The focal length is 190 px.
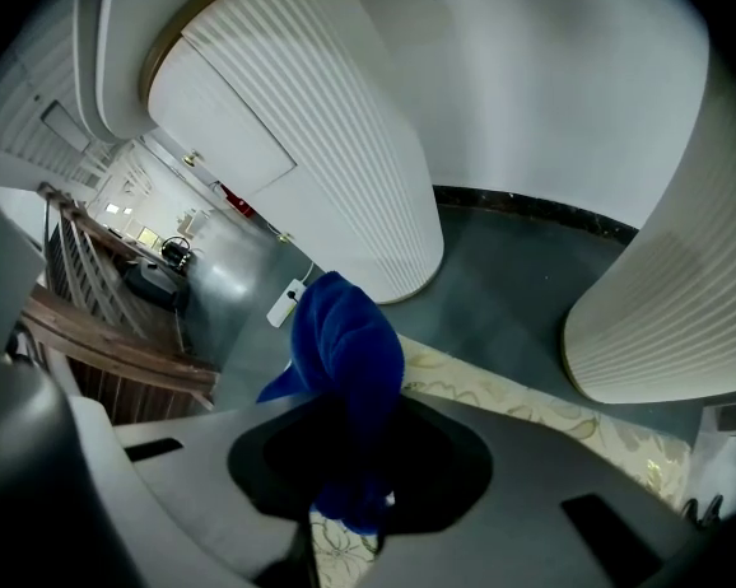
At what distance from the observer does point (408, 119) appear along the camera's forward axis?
0.875 ft

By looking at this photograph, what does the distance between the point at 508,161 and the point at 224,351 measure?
4.928 ft

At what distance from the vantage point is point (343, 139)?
0.21 m

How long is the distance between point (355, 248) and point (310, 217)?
0.12 meters

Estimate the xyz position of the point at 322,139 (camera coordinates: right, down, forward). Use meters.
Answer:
(-0.058, -0.200, 0.204)

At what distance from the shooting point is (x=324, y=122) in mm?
189

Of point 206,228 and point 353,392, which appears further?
point 206,228

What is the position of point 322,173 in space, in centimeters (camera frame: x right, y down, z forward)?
(-6.4, -17.1, 24.2)

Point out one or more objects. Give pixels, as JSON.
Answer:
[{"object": "blue cloth", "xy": [343, 340]}]

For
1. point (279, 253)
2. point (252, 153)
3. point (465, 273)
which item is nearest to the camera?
point (252, 153)

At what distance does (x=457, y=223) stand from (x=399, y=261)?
14.68 inches

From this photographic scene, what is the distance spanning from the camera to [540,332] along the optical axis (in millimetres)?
408

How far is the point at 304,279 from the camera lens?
0.87 meters

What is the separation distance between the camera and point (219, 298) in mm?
1205

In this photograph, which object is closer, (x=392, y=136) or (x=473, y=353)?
(x=392, y=136)

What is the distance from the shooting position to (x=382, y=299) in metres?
0.60

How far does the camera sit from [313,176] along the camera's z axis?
242 mm

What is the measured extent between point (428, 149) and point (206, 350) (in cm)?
158.3
